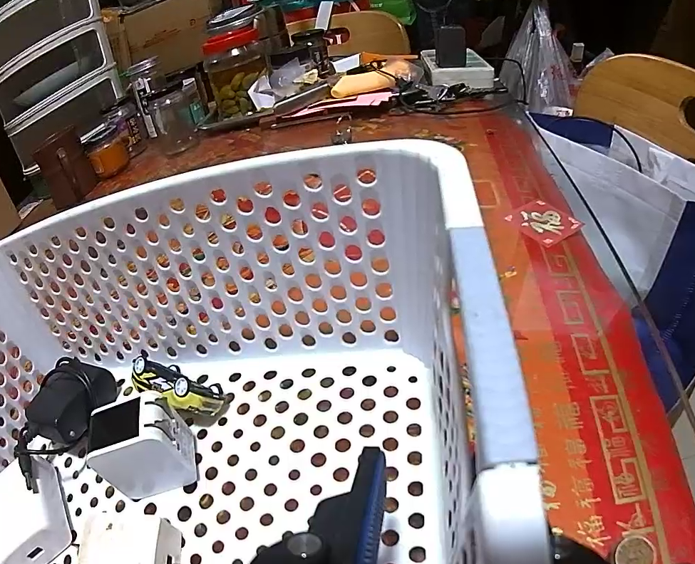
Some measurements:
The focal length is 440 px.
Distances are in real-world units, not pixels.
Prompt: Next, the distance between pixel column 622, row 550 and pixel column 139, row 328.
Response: 28.7 centimetres

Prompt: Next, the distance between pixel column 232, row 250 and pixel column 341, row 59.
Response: 58.1 centimetres

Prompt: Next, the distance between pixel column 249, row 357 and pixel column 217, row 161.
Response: 38.2 centimetres

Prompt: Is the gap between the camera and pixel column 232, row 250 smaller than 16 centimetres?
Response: no

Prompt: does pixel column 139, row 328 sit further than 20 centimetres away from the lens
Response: yes

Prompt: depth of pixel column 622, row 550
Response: 13.6 centimetres

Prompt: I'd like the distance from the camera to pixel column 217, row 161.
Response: 55.3 centimetres

